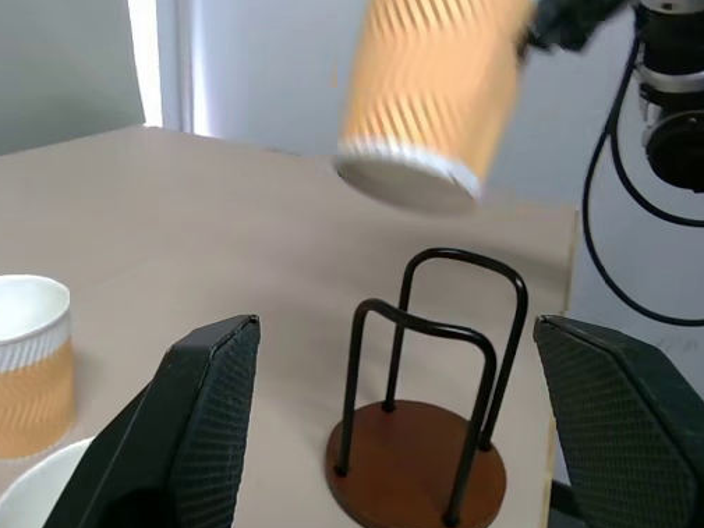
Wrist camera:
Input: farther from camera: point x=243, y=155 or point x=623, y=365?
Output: point x=243, y=155
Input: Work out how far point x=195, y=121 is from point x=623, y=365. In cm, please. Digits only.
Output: 111.2
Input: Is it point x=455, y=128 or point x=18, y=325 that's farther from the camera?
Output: point x=18, y=325
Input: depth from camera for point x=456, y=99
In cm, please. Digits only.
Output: 19.2
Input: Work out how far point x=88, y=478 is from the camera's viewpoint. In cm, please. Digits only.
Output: 6.0
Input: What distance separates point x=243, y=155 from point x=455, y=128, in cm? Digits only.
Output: 72.5
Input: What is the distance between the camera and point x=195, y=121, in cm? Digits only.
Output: 109.1
